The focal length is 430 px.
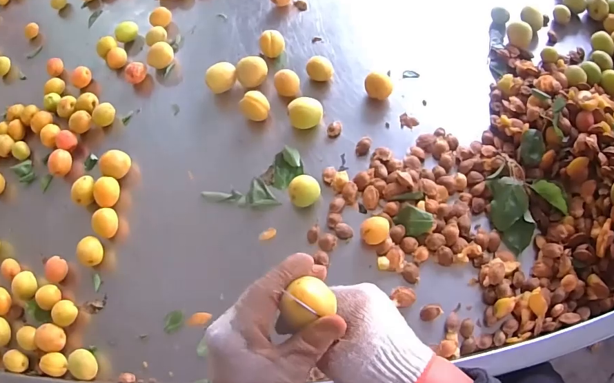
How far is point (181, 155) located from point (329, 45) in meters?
0.284

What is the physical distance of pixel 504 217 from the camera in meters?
0.472

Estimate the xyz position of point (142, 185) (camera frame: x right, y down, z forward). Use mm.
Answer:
(-225, -7, 553)

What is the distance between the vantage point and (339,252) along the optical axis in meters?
0.494

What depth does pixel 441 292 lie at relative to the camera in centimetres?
45.8

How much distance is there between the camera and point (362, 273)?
47.8cm

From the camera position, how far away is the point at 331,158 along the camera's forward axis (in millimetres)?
544

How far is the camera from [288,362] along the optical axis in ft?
0.863

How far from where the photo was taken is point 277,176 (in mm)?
529

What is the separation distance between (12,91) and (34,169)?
24.4 cm

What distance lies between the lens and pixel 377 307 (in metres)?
0.316

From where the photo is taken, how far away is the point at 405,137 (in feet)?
1.773

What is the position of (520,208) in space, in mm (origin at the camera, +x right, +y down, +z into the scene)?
(263, 23, 472)

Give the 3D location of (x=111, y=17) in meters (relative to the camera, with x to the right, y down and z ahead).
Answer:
(-0.383, -0.353, 0.736)

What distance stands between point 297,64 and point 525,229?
404mm
